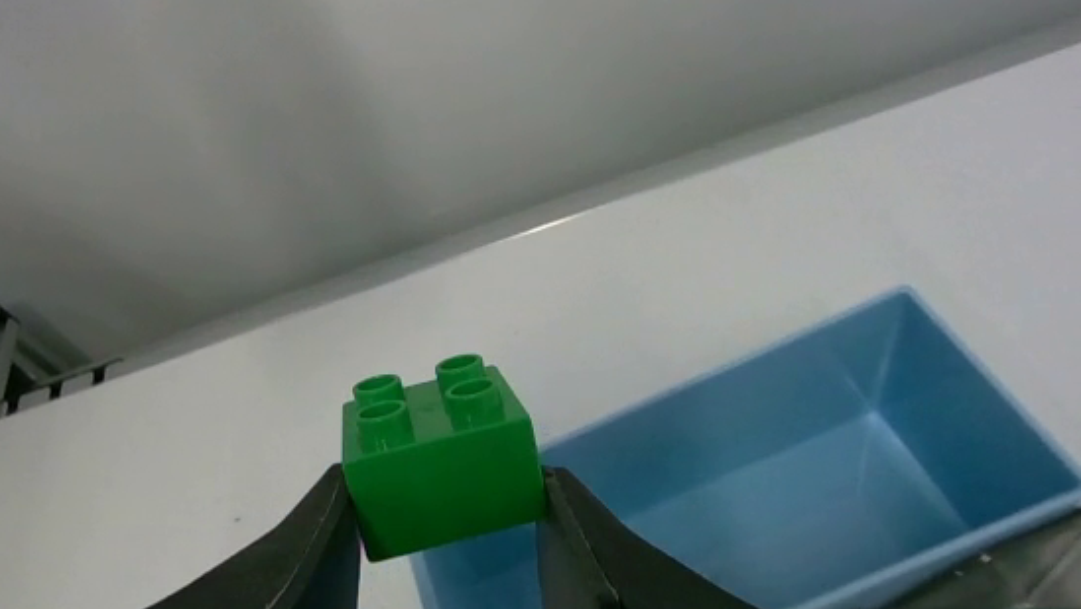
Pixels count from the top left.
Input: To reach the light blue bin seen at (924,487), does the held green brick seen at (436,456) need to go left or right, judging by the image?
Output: right
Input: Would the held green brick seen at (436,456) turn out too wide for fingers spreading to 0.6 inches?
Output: yes
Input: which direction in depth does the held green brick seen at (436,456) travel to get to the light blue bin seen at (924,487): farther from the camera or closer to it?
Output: farther
